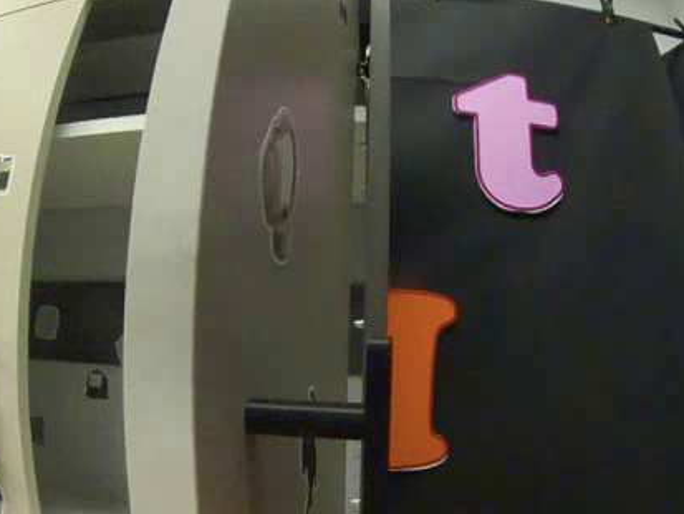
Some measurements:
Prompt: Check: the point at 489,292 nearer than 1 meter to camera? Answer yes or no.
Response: yes

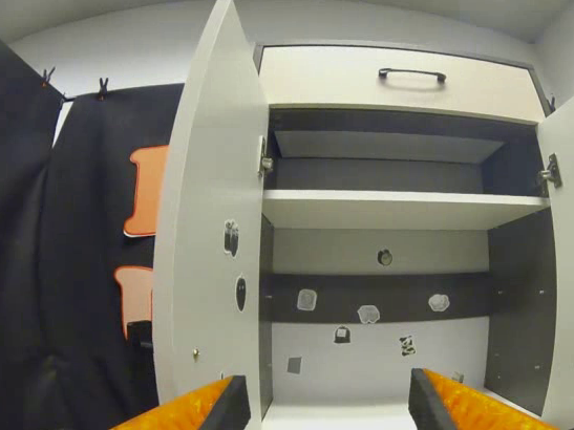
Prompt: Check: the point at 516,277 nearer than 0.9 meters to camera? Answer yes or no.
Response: yes

